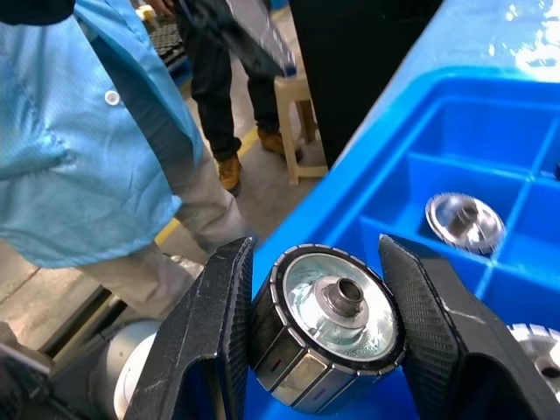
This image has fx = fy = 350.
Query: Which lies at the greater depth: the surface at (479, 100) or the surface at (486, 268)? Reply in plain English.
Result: The surface at (479, 100) is further away.
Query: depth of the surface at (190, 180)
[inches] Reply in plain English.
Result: 28.6 in, roughly.
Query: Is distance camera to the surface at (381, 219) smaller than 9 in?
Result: Yes
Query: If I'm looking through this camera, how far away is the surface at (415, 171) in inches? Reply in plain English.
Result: Close to 7.2 in.
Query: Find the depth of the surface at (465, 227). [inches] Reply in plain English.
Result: 6.0 in, roughly.
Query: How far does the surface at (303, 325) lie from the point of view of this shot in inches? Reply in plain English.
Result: Maybe 2.9 in.
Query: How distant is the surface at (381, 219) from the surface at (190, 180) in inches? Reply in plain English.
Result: About 23.9 in apart.
